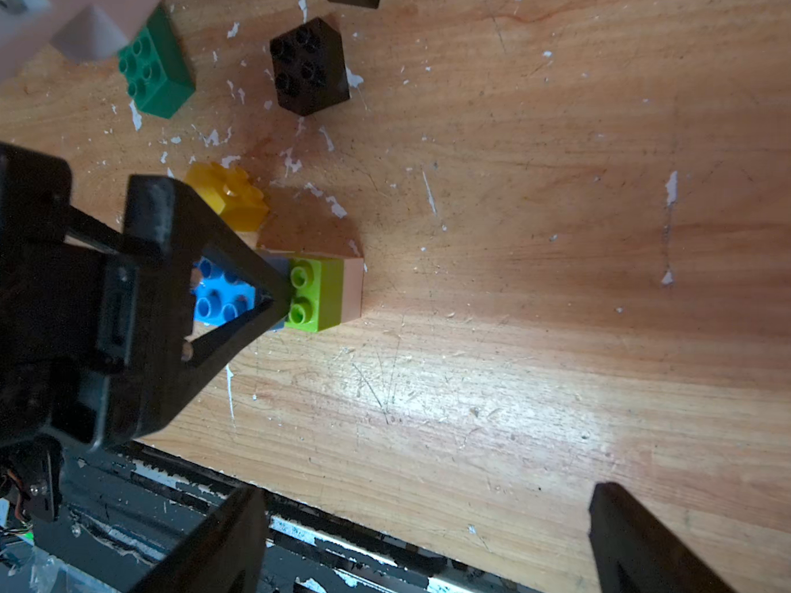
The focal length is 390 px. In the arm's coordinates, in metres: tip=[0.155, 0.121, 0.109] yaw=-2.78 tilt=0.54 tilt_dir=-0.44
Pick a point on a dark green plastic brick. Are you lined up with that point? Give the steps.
Dark green plastic brick: at (152, 65)
Spot straight below the gripper: (509, 381)
Offset right in the image ~ -0.213 m
Offset up in the image ~ 0.161 m
Image right, in the arm's axes = (cos(yaw), sin(yaw)) = (cos(-2.78), sin(-2.78)) = (-0.935, -0.354)
Image up, in the arm's axes = (-sin(yaw), cos(yaw)) = (0.354, -0.935)
Move = offset right * image right + offset up * image up = -0.213 * (-0.935, -0.354) + 0.161 * (0.354, -0.935) = (0.256, -0.075) m
Goal = tip + move = (0.155, 0.121) + (0.256, -0.075) = (0.411, 0.046) m
Distance to move = sqrt(0.256**2 + (-0.075)**2) = 0.267 m
Lined up (within 0.02 m)? 0.267 >= 0.02, so no
